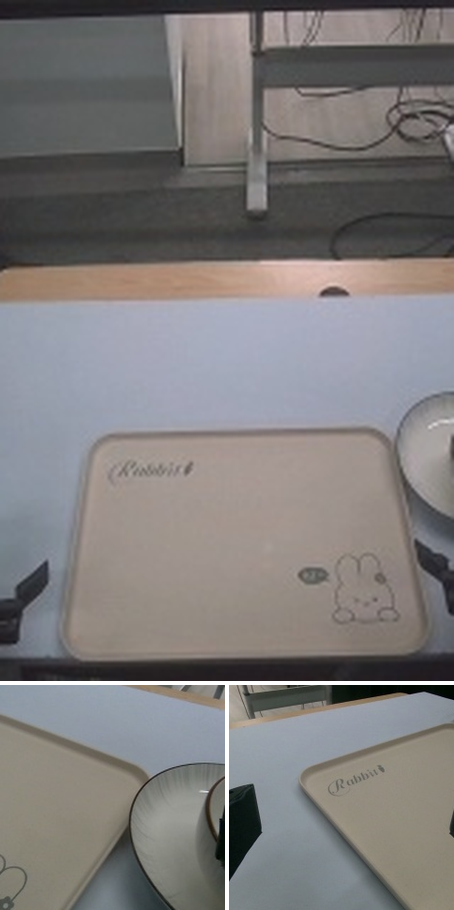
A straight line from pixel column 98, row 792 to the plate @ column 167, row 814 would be 2.8 in long.
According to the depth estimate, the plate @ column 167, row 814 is 9.3 in from the camera.
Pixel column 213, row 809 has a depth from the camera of 6.1 in.
